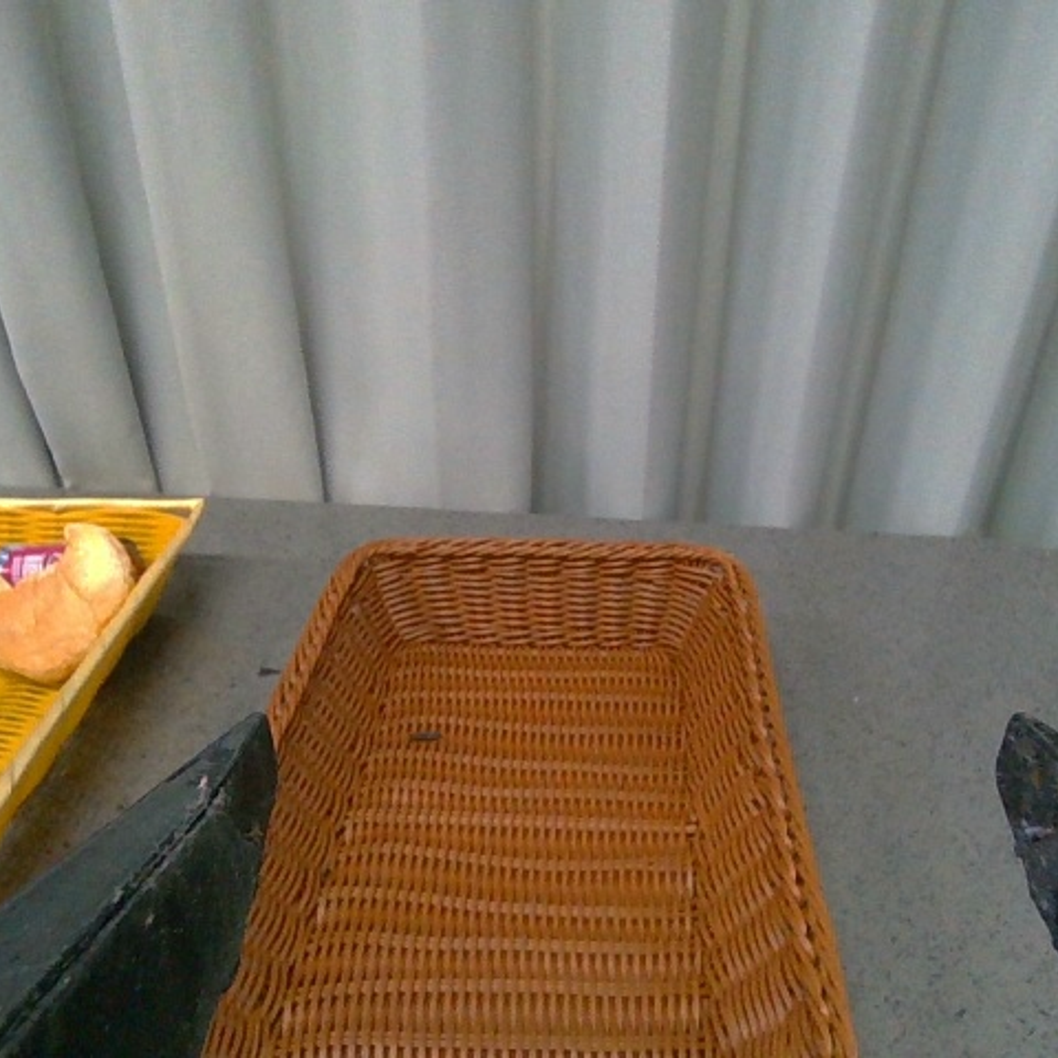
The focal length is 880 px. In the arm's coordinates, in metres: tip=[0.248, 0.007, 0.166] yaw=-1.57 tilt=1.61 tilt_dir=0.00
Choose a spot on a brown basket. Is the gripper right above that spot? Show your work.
Brown basket: pixel (538, 843)
Going straight down, the gripper lands: below the picture
Gap right in the picture: about -0.017 m
Gap up in the picture: about 0.218 m
Picture right, in the arm's axes = (cos(yaw), sin(yaw)) = (cos(-1.57), sin(-1.57)) = (0.001, -1.000)
Picture up, in the arm's axes = (-sin(yaw), cos(yaw)) = (1.000, 0.001)
Move = gap right * picture right + gap up * picture up = -0.017 * (0.001, -1.000) + 0.218 * (1.000, 0.001) = (0.218, 0.017) m
New position = tip + move = (0.248, 0.007) + (0.218, 0.017) = (0.466, 0.024) m
Length of the move = sqrt(0.218^2 + 0.017^2) = 0.219 m
Lined up (within 0.02 m)? 0.219 >= 0.02, so no
